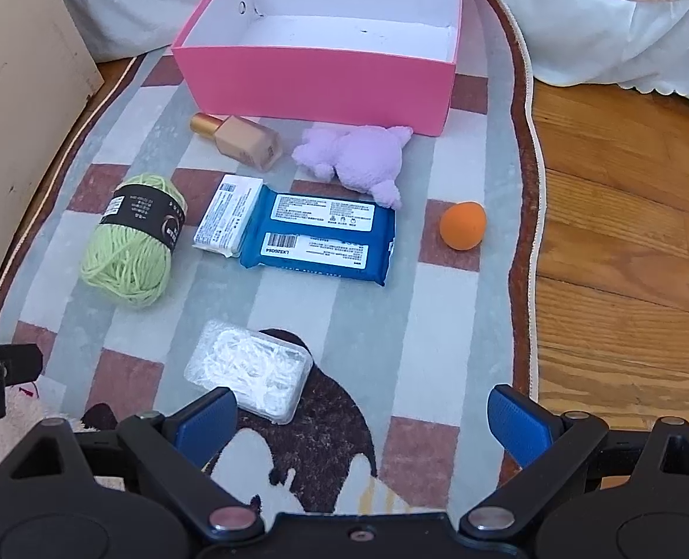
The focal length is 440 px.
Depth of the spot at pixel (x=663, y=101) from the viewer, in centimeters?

48.3 centimeters

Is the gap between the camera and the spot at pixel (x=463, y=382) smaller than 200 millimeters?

no

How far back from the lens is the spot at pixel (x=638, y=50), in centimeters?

38.5 centimeters

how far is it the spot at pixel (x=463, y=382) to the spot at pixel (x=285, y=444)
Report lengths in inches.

5.9 inches

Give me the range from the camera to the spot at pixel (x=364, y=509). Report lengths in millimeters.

296 millimeters

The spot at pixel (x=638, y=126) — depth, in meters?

0.461 meters

